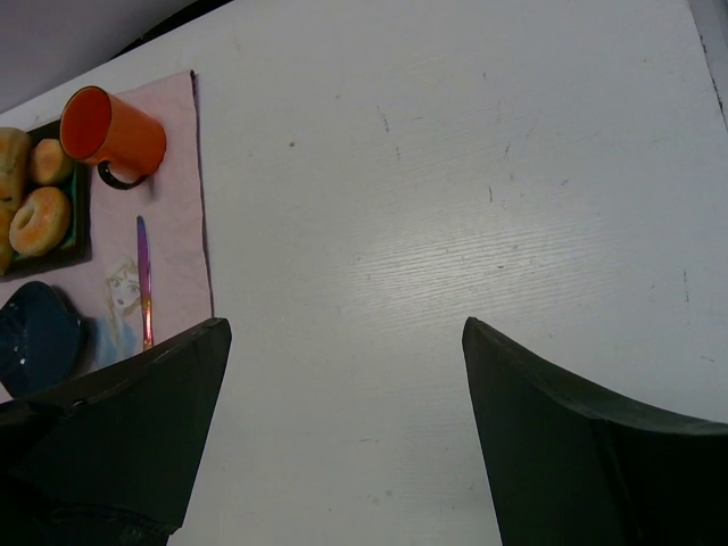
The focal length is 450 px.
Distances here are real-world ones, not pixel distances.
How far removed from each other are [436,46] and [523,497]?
0.458 m

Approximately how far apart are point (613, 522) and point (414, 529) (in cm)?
38.9

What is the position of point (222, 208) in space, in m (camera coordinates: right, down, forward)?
(-0.169, -0.084, 0.529)

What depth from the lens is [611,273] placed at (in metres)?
0.372

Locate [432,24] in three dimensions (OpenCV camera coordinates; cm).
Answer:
(7.1, -26.4, 45.7)

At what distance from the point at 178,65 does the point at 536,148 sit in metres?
0.469

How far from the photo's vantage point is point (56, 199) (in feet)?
1.931

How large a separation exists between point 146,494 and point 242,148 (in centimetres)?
49.0

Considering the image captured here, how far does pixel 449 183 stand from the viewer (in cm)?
43.2

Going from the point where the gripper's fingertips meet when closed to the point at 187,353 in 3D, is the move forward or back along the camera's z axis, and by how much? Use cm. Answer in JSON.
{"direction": "back", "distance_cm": 3.7}

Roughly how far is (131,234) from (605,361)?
55.6 cm

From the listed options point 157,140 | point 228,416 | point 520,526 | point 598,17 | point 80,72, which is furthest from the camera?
point 80,72

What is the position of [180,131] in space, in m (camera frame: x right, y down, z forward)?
(-0.233, -0.188, 0.560)

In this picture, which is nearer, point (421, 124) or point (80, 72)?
point (421, 124)

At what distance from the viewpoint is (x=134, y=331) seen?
0.554 meters

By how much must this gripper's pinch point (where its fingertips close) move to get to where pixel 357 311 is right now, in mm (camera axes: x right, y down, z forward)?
(0, 15, 302)

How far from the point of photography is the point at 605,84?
0.390m

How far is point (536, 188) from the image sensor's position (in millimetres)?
402

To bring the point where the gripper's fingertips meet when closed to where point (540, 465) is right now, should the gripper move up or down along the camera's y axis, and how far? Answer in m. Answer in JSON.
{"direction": "down", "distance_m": 0.021}

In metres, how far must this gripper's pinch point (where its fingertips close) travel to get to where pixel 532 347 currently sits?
0.287

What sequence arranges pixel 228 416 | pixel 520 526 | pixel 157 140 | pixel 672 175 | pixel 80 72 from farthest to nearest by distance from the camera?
pixel 80 72 > pixel 157 140 > pixel 228 416 > pixel 672 175 > pixel 520 526

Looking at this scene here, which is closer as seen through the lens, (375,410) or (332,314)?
(375,410)

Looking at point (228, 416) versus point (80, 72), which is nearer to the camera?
point (228, 416)

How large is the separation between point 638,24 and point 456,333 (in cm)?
31.6

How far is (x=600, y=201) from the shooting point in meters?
0.381

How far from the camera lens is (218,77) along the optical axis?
1.816ft

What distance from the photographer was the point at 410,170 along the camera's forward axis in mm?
448
